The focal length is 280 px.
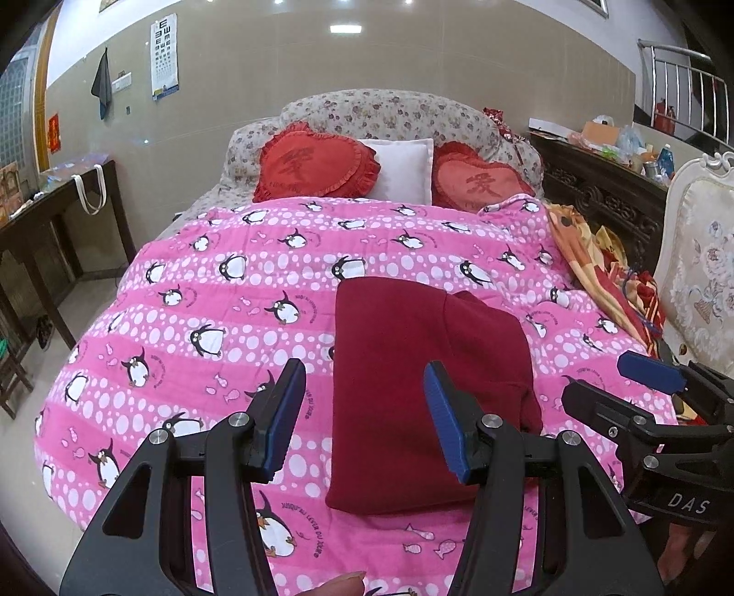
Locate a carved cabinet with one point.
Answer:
[605,192]

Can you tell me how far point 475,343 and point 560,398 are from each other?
16.0 cm

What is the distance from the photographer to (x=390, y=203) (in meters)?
0.585

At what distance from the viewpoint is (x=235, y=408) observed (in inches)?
10.29

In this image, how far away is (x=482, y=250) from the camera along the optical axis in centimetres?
45.4

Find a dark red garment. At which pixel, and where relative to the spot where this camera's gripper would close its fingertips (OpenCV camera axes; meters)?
(413,367), offset (0.046, 0.026, 0.115)

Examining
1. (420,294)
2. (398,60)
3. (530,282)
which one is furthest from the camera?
(398,60)

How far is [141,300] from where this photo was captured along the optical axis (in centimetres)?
35.1

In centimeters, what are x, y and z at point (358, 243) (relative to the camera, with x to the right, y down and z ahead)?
(-0.8, -9.1, 44.5)

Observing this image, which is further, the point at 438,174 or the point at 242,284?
the point at 438,174

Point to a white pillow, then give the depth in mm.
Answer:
(404, 170), 861 mm

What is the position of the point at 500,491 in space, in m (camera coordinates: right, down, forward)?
(0.033, 0.046, 0.050)

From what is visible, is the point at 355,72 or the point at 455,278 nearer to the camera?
the point at 455,278

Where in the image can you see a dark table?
(54,211)

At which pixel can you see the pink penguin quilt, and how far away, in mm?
(207, 298), 382 mm

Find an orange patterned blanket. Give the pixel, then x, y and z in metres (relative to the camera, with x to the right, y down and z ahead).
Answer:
(596, 266), at (0.507, -0.072, 0.454)

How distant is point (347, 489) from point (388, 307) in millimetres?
193

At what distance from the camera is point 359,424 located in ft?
0.680

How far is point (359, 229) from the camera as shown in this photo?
0.486 m

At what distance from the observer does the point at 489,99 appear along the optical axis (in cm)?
107.0

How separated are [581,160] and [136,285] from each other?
161.6 centimetres

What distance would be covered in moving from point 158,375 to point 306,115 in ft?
3.302

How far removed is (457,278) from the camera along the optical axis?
0.391 meters
